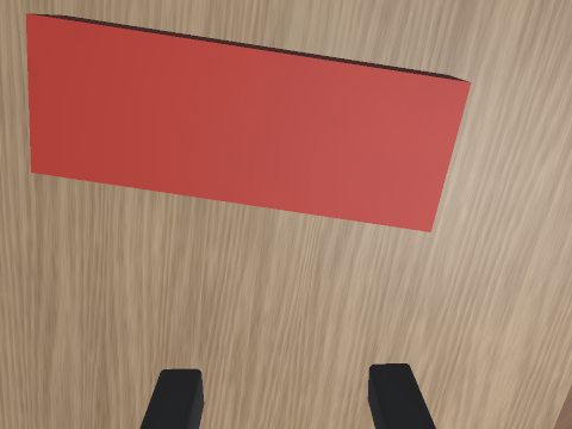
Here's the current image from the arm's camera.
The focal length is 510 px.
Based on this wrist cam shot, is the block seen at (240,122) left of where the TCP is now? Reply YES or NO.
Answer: YES
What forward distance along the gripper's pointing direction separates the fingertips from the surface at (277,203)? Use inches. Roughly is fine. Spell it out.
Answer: four inches
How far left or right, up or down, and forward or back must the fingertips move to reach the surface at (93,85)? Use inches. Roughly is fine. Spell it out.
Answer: left: two inches; up: two inches; forward: four inches
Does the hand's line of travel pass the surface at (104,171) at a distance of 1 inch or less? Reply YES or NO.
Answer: NO
